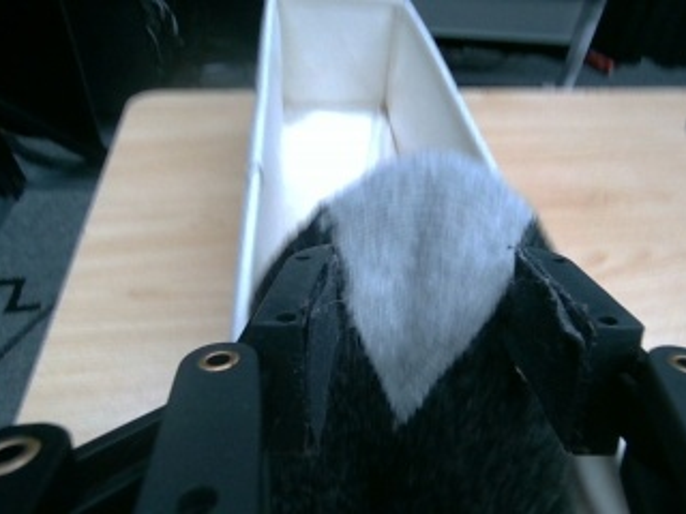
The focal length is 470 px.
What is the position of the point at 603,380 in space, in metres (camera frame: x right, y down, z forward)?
(0.039, 0.019, 0.067)

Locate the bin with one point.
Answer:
[326, 148]

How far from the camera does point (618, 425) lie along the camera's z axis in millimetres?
69

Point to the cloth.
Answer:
(419, 247)

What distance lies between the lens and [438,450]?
0.293 ft

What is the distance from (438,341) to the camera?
0.092 m

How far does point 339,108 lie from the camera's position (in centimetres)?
40.2

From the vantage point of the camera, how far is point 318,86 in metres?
0.392

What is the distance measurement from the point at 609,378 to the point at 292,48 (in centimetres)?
36.3

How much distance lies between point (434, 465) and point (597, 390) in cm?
3.6

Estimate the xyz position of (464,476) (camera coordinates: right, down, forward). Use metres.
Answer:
(0.024, 0.043, 0.088)

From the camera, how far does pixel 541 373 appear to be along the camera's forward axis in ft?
0.258

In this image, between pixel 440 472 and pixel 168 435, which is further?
pixel 440 472

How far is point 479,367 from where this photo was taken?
0.090 metres

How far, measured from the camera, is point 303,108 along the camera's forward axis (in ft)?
1.316
